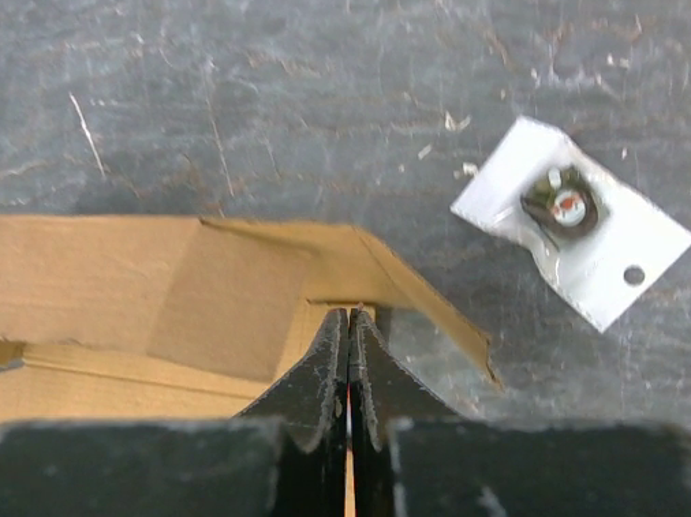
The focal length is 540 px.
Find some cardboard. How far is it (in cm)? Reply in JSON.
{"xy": [126, 315], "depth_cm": 16.1}
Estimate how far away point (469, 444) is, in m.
0.033
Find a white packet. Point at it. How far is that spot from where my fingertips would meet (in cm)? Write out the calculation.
Where the fingertips would meet: pixel (347, 324), depth ≈ 14.9 cm
White packet: pixel (635, 238), depth ≈ 21.1 cm
Forward = object depth - fingertip depth = 21.1 - 14.9 = 6.2 cm
Right of the fingertips ≈ 11.3 cm
Down from the fingertips ≈ -2.6 cm
Total distance = √(forward² + right² + down²) = √(6.2² + 11.3² + (-2.6)²) = 13.1 cm
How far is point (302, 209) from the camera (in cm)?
26.4
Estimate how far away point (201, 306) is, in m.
0.161
